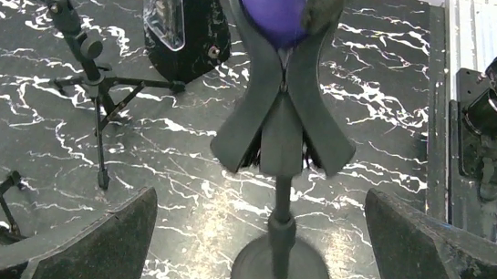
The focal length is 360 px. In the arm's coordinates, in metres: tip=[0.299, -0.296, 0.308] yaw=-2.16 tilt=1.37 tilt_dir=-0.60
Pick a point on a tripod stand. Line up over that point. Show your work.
Tripod stand: pixel (98, 77)
Going straight down, the gripper lands at: (260, 196)
Gap right in the image ≈ -0.171 m
Gap up in the image ≈ 0.213 m
Image right, in the arm's axes = (cos(yaw), sin(yaw)) = (cos(-2.16), sin(-2.16)) = (-0.556, -0.831)
Image up, in the arm's axes = (-sin(yaw), cos(yaw)) = (0.831, -0.556)
Move = gap right · image right + gap up · image up = -0.171 · (-0.556, -0.831) + 0.213 · (0.831, -0.556) = (0.272, 0.024) m
Goal = tip + move = (0.299, -0.296) + (0.272, 0.024) = (0.571, -0.272) m
Distance to move = √(0.272² + 0.024²) = 0.273 m
Lined up to begin with (within 0.02 m)? 0.273 ≥ 0.02, so no
